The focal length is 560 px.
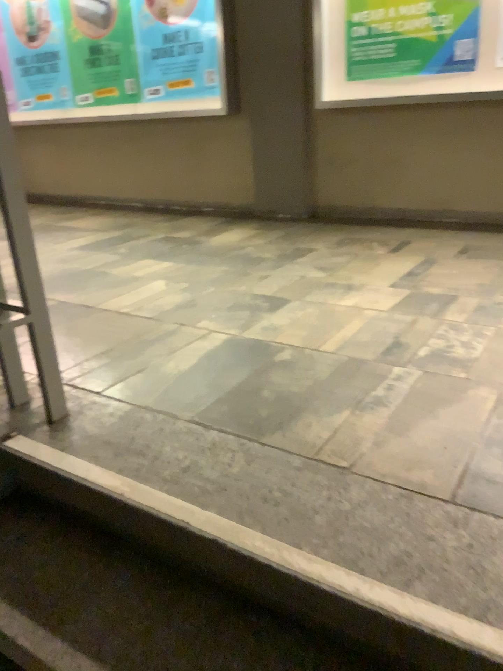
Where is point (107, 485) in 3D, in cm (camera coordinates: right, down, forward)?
(-33, 36, 129)

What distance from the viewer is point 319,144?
4.02 meters

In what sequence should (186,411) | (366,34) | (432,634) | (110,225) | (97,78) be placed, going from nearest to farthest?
(432,634) < (186,411) < (366,34) < (110,225) < (97,78)

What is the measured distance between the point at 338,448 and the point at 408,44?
9.94ft

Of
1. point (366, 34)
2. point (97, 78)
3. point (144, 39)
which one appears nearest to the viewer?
point (366, 34)

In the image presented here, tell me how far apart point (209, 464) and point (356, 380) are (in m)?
0.58

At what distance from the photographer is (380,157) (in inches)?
151

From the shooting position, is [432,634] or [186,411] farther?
[186,411]

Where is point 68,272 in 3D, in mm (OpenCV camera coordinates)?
(-998, -304, 3078)

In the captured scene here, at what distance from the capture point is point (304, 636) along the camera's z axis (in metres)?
1.06

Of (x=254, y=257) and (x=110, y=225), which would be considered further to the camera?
(x=110, y=225)

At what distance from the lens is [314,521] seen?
113 cm

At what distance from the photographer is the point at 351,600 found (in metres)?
0.95

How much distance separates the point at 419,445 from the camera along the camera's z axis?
1.36 m

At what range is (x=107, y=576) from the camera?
1.23m

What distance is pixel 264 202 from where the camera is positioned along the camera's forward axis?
4.37 m

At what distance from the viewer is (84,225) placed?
4328 millimetres

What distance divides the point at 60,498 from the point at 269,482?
22.5 inches

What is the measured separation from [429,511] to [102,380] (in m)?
1.08

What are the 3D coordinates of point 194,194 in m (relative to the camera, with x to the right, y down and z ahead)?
(-0.48, -1.15, 4.82)

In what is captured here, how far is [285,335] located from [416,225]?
204cm

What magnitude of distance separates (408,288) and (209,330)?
93 cm
